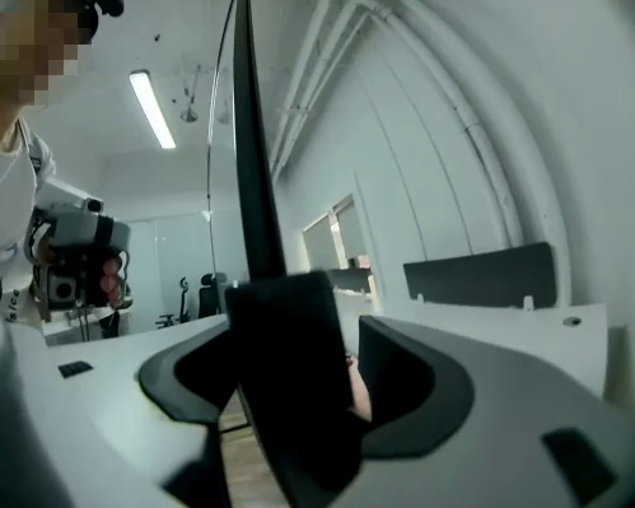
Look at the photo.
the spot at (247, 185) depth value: 9.1 centimetres
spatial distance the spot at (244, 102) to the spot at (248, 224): 8.0 centimetres
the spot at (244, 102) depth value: 9.2 centimetres
